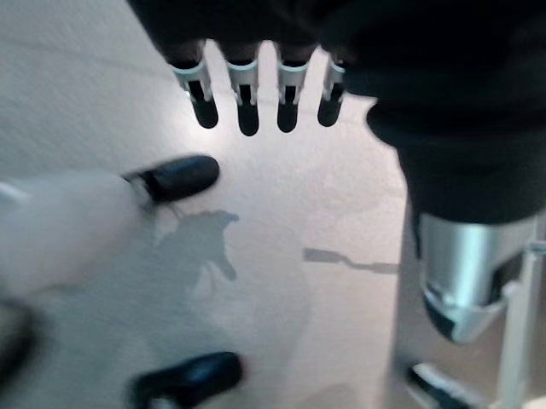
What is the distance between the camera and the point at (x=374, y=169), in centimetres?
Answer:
56.4
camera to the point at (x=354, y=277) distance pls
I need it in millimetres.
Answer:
562
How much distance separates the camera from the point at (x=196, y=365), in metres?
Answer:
0.454
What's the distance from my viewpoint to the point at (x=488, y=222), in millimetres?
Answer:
79
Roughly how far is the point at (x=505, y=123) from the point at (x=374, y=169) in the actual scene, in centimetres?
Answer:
54.0
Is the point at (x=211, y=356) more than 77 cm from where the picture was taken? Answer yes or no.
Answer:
No.
